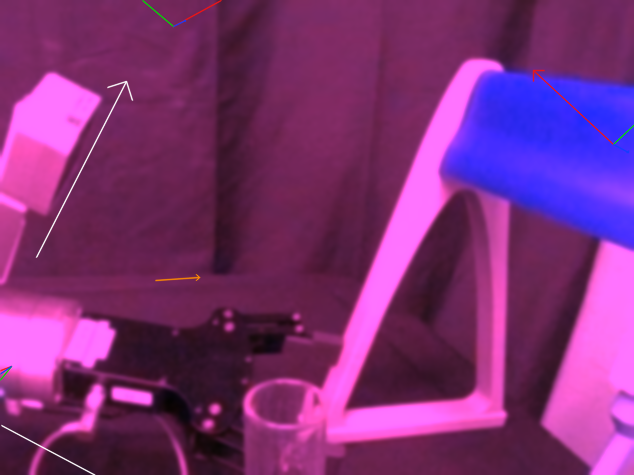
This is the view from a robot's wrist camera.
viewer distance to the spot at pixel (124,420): 0.479 m
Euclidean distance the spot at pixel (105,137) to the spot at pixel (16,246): 0.459 m
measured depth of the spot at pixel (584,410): 0.926 m
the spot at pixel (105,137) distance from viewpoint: 0.716 m
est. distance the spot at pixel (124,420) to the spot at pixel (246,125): 0.396 m
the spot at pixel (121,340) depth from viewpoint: 0.341 m
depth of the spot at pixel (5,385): 0.317 m
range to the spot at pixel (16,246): 0.282 m
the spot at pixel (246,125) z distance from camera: 0.766 m
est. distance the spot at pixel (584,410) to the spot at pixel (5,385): 0.818 m
